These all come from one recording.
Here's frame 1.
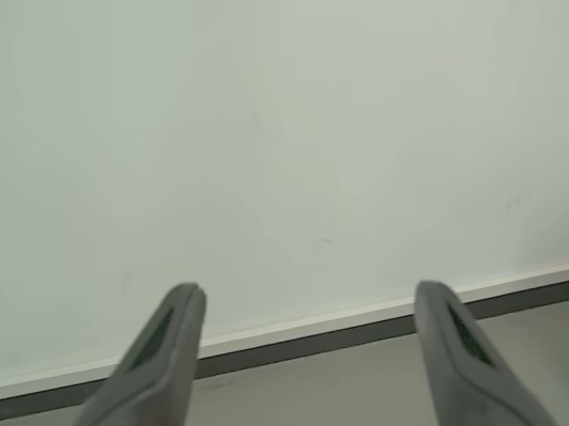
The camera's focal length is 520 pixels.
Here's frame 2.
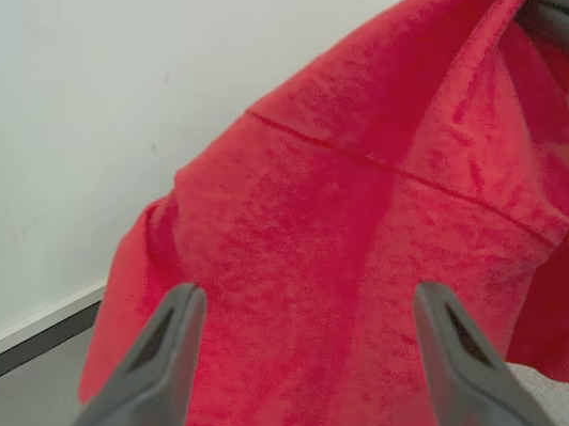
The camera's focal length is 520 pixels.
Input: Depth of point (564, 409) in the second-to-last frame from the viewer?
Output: Around 65.8 centimetres
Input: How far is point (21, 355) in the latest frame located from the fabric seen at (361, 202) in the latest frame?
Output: Around 71.8 centimetres
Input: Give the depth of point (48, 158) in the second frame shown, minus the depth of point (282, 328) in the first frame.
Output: -12.5 centimetres
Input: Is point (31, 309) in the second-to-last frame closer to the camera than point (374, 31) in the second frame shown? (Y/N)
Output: N
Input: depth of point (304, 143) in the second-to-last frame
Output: Around 66.4 centimetres
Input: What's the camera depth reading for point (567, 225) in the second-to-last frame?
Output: Around 79.4 centimetres
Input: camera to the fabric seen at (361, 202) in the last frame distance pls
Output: Around 16.1 centimetres
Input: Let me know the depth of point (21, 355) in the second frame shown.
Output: Around 72.6 centimetres
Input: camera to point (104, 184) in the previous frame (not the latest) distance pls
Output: Around 64.1 centimetres
